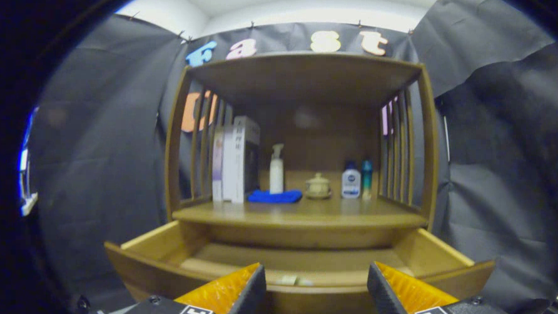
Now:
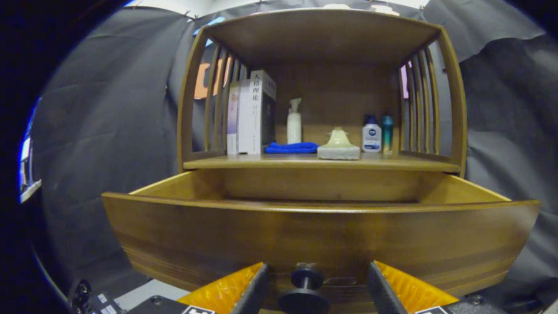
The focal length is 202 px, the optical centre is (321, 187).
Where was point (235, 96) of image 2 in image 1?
[219, 142]
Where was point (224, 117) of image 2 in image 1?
[210, 158]
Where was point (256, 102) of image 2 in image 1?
[238, 151]
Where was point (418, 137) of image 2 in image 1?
[394, 184]
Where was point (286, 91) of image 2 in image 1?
[270, 133]
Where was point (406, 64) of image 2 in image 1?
[387, 105]
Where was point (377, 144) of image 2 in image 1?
[356, 190]
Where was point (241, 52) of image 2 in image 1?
[226, 93]
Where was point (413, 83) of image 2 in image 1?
[392, 126]
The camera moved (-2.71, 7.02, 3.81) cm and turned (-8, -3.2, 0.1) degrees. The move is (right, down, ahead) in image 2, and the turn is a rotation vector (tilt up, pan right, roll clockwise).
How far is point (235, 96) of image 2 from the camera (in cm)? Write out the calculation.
Match in image 1: (219, 142)
Lens distortion: too large to triangulate
Estimated depth: about 46.3 cm
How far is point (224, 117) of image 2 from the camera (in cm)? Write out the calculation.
Match in image 1: (210, 158)
Lens distortion: too large to triangulate
Estimated depth: about 47.9 cm
